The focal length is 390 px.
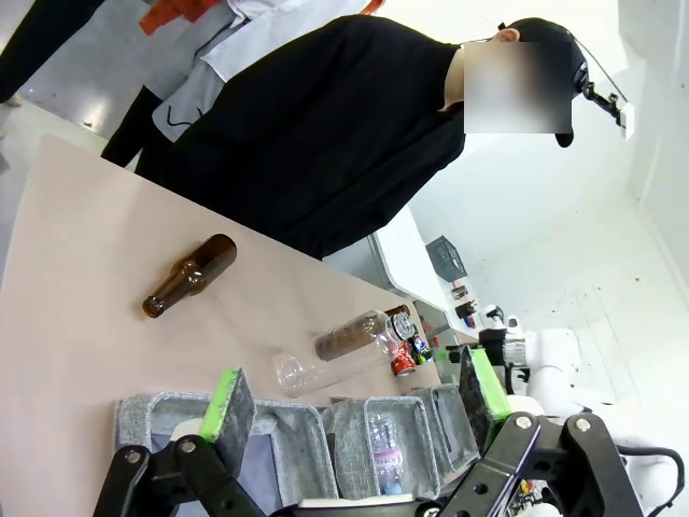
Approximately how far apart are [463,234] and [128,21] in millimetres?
2994

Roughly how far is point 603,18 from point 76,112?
272.1 centimetres

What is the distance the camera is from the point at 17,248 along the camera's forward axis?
319 millimetres

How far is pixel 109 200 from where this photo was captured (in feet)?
1.524

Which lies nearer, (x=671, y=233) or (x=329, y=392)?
(x=329, y=392)

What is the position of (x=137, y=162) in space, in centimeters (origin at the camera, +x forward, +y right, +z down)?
(146.8, -89.2, -44.0)

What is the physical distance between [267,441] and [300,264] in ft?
1.348

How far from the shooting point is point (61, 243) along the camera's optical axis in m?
0.375

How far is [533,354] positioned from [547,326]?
2775 millimetres

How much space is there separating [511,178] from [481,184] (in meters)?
0.237

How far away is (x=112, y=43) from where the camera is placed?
159.7 cm

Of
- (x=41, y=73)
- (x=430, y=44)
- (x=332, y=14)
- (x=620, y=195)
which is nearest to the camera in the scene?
(x=430, y=44)

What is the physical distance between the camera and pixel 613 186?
2824mm

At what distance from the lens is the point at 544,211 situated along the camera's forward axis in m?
3.063

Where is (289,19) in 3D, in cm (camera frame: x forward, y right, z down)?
(92.7, -15.6, -67.9)

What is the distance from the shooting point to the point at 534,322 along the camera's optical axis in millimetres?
3232

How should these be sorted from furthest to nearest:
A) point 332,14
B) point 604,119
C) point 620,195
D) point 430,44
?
point 620,195 → point 604,119 → point 332,14 → point 430,44

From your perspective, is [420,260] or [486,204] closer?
[420,260]

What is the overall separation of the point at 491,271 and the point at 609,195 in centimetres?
138.2

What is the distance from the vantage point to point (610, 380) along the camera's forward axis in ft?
8.858

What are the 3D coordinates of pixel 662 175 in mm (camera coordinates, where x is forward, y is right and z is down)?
(2177, 2387, -675)

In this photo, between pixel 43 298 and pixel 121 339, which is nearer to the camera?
pixel 43 298

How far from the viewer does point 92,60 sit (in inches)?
56.82
